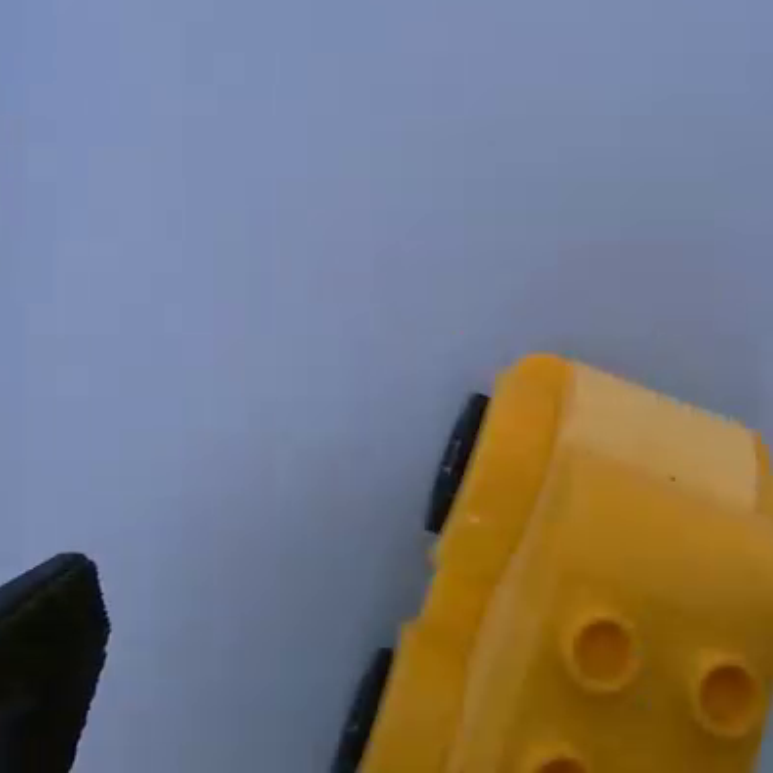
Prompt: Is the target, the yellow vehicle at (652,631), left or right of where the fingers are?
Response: right

